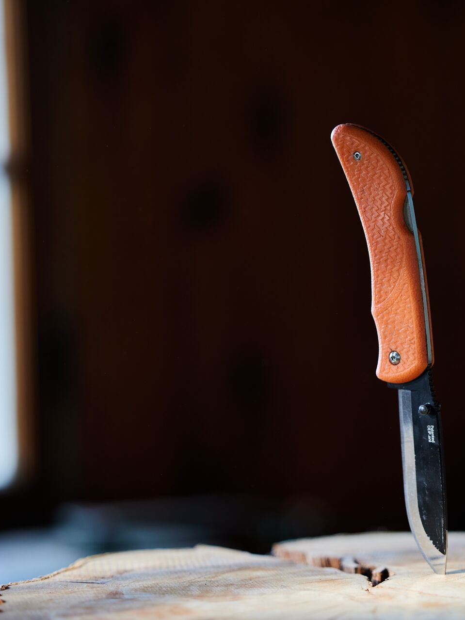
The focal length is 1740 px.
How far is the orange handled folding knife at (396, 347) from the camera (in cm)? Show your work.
Edges: (359, 126), (444, 573)
True size across the line of sight ~ 20.0 cm
Apparent size = sqrt((444 - 359)**2 + (573 - 126)**2) = 455 px
Distance from the camera = focal length * true size / apparent size = 1740 * 20.0 / 455 = 76.5 cm
